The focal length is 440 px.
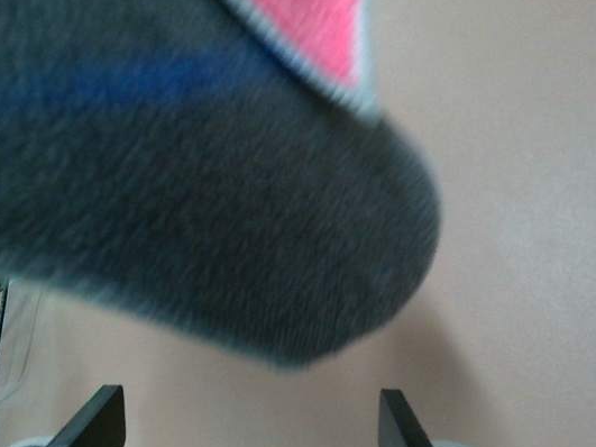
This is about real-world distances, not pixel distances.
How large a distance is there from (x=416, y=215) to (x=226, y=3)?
0.388ft

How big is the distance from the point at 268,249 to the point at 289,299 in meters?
0.023

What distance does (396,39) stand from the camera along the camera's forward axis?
464mm

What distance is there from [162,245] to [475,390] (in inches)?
10.51

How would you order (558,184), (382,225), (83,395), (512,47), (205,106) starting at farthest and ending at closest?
(83,395) → (512,47) → (558,184) → (382,225) → (205,106)

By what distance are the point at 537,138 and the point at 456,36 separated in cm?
14.0

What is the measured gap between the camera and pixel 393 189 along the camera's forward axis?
194 millimetres

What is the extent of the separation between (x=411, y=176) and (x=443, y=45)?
289mm

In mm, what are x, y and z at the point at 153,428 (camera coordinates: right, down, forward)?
(-152, 215, 441)

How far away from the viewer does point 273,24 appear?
0.521ft

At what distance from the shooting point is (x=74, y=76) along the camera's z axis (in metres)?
0.121

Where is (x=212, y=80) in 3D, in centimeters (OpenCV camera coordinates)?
(-2.8, -4.8, 14.5)

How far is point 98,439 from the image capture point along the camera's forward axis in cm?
12.4

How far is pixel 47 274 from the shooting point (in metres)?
0.120

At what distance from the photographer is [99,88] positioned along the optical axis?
0.410 ft

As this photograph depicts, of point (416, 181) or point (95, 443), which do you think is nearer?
point (95, 443)

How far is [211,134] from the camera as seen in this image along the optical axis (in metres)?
0.146

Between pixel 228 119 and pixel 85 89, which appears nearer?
pixel 85 89

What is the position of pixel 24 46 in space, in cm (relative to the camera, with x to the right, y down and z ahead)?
(-7.3, -4.7, 11.5)

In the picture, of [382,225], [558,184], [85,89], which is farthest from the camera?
[558,184]

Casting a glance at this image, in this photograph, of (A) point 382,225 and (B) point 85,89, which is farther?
(A) point 382,225

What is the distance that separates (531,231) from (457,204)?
0.060 metres

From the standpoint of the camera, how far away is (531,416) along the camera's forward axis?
288 mm
